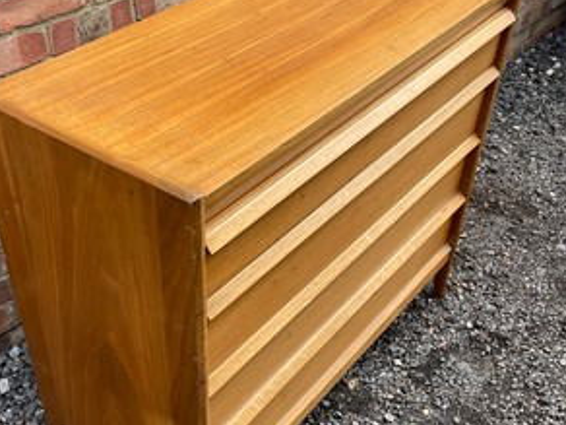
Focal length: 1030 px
Quick check: how far is the point at column 101, row 206 from the recessed drawer pull at pixel column 345, row 136? [feet] Format: JSON
Answer:
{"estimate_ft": 1.3}
how far the point at column 165, row 185 from the point at column 4, row 165
[feet] Format: JSON
Answer:
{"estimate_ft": 1.1}
What's the depth of the recessed drawer pull at pixel column 345, row 136 in this frame? [feet] Format: JSON
Answer:
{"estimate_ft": 5.1}
Say the depth of the point at column 165, row 185. [feet] Format: JSON
Answer:
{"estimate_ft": 4.4}
Say the depth of the point at column 4, row 165. [feet] Format: JSON
Answer:
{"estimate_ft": 5.0}
